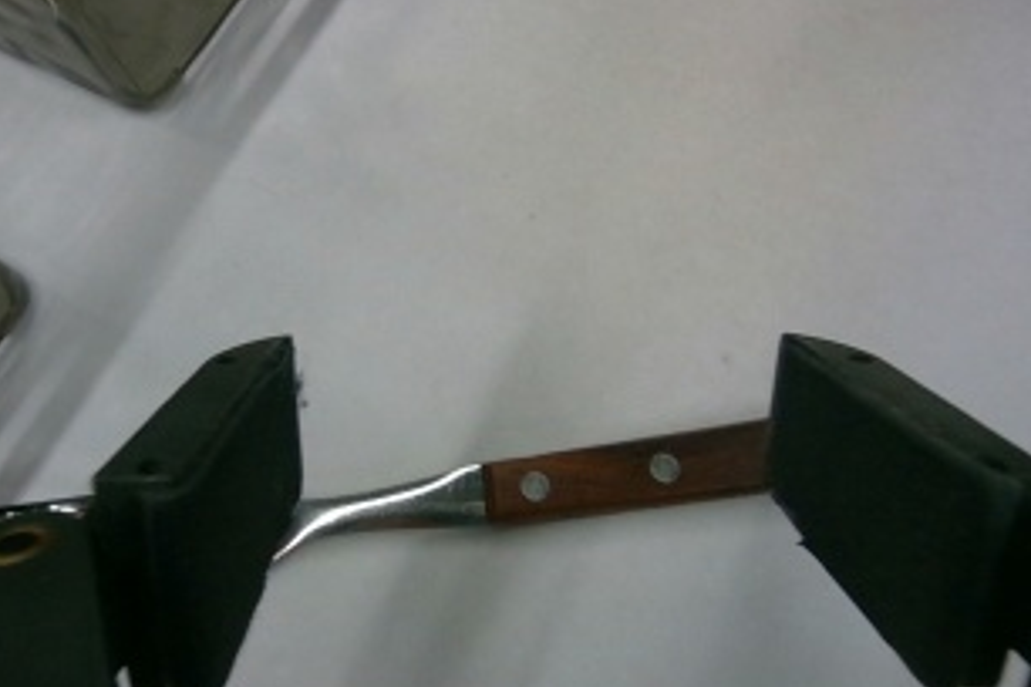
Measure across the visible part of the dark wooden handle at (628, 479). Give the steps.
True size ≈ 1.3 cm
Edge pixels: (623, 442), (633, 505)
Size in the image = sqrt((633 - 623)^2 + (505 - 442)^2) = 64 px
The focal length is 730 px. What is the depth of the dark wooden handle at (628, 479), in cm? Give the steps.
Depth = focal length * true size / size in the image = 730 * 1.3 / 64 = 14.8 cm
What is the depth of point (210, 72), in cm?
19.3
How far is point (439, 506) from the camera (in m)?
0.15
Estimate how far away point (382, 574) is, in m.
0.15
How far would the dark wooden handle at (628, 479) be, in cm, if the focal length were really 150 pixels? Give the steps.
Depth = focal length * true size / size in the image = 150 * 1.3 / 64 = 3.0 cm
